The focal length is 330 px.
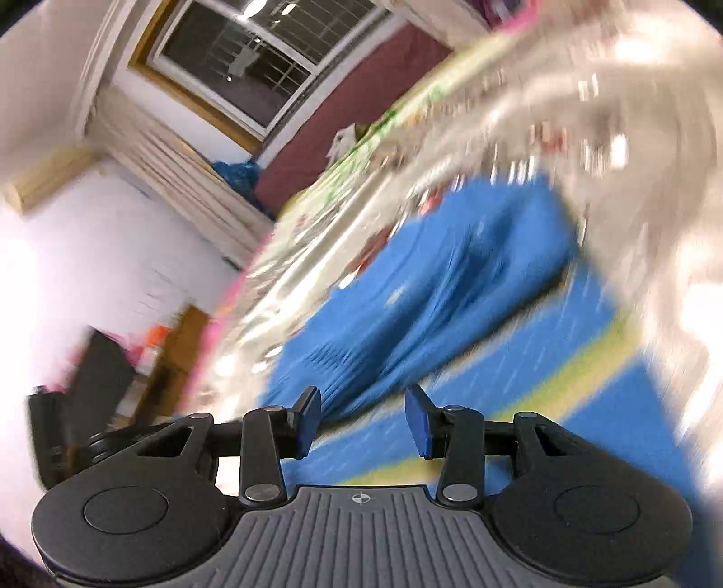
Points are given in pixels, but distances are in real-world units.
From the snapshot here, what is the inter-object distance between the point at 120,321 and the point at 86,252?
1.806ft

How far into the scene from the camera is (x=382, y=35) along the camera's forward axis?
147.5 centimetres

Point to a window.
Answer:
(253, 59)

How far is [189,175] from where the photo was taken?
2079mm

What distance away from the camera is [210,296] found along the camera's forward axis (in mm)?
2230

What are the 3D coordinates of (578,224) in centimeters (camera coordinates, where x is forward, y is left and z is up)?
(18.6, -14.3, 5.8)

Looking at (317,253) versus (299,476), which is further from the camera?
(317,253)

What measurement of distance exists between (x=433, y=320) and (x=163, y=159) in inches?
103.26

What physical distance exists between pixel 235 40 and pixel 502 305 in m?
2.805

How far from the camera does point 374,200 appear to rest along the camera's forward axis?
1.894ft

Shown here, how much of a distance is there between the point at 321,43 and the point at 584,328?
2.387 meters

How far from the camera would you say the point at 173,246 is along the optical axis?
2.159 metres

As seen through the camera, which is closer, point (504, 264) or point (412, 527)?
point (412, 527)

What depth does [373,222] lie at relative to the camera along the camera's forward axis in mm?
510

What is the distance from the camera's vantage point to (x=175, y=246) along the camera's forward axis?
217.4 centimetres

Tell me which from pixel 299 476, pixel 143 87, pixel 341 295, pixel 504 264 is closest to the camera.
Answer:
pixel 504 264

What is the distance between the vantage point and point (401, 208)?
449 millimetres

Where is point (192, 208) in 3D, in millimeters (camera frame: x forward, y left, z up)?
(2195, 1278, 762)
